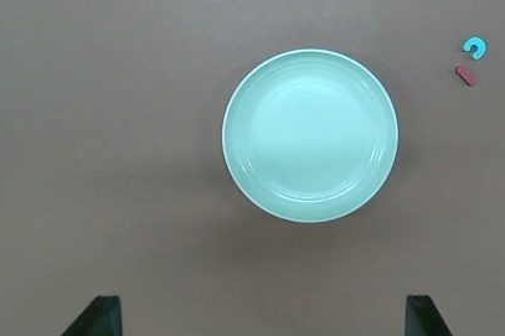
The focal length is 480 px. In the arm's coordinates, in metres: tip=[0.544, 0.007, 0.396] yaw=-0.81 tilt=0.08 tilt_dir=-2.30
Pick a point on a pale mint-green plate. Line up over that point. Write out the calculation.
Pale mint-green plate: pixel (309, 124)
Going straight down, the gripper lands at: (284, 120)
Error right in the picture ≈ 0.028 m
Error up in the picture ≈ -0.005 m
Picture right, in the arm's axes = (cos(yaw), sin(yaw)) = (cos(-0.81), sin(-0.81)) = (0.689, -0.724)
Picture up, in the arm's axes = (-sin(yaw), cos(yaw)) = (0.724, 0.689)
Move = error right * picture right + error up * picture up = 0.028 * (0.689, -0.724) + (-0.005) * (0.724, 0.689) = (0.016, -0.024) m
Target = tip + move = (0.544, 0.007) + (0.016, -0.024) = (0.560, -0.017) m
Distance to move = sqrt(0.016^2 + (-0.024)^2) = 0.029 m
Lined up before moving (within 0.02 m)? 0.029 >= 0.02, so no
